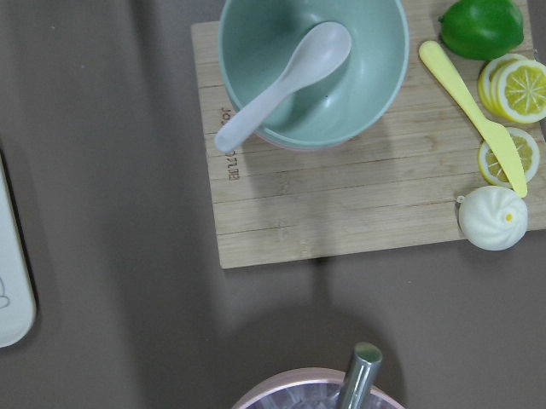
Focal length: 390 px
> Of the two, the wooden cutting board located at x=341, y=213 and the green bowl located at x=367, y=52, which one is farther back?
(A) the green bowl
(B) the wooden cutting board
B
> I need the actual distance from the green bowl located at x=367, y=52 to the wooden cutting board located at x=341, y=213, not the on-screen one.
(A) 8.1 cm
(B) 14.8 cm
B
> For this image, determine the depth of point x=470, y=121.
(A) 25.4 cm
(B) 38.3 cm
B
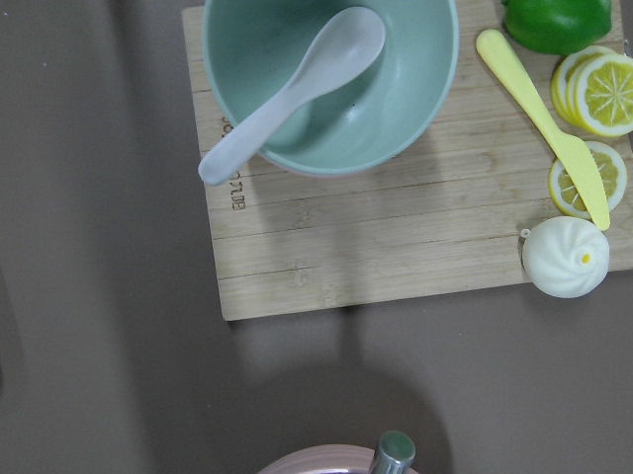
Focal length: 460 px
> Of the two, point x=374, y=49 and point x=464, y=127, which one is farther back?
(A) point x=464, y=127
(B) point x=374, y=49
A
> I need the actual distance from point x=338, y=230 to the mint bowl located at x=396, y=108, not the on-screen one.
(A) 23.1 cm
(B) 10.7 cm
B
> For this image, determine the depth of the wooden board located at x=396, y=247.
(A) 35.2 cm
(B) 4.5 cm
(C) 9.0 cm
(D) 17.8 cm
A
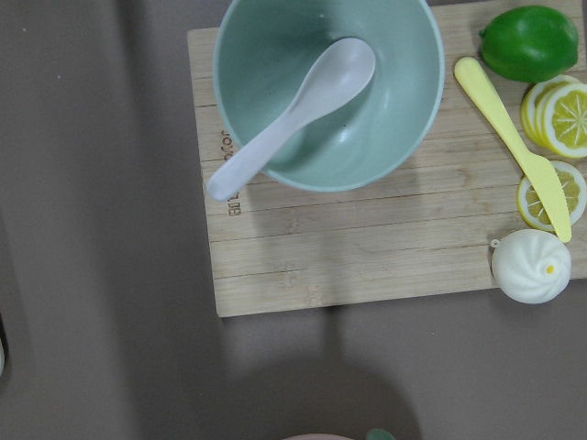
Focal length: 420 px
> Of the two, the bamboo board located at x=367, y=248 and the mint bowl located at x=385, y=110, which one is farther back?
(A) the bamboo board
(B) the mint bowl
A
> I need the actual distance from the bamboo board located at x=367, y=248 to the mint bowl located at x=385, y=110, not the on-screen one.
(A) 26.4 cm
(B) 2.5 cm
(C) 5.5 cm
(D) 12.0 cm
D
> For this image, determine the depth of point x=9, y=146.
(A) 35.8 cm
(B) 23.2 cm
(C) 15.0 cm
A
